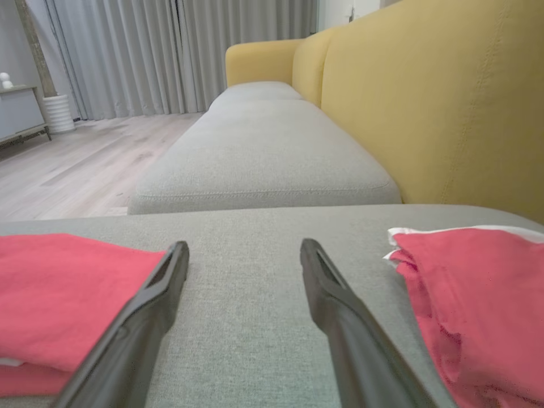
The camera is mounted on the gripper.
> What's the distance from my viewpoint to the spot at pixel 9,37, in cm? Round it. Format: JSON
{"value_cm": 239}
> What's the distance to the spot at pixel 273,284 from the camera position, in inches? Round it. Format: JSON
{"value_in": 9}
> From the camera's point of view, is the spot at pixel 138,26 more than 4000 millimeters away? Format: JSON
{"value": false}
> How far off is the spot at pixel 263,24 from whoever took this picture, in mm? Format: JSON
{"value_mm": 3135}
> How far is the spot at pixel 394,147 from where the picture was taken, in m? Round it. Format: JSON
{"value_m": 0.64}
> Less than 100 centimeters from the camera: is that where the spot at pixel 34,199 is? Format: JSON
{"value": false}
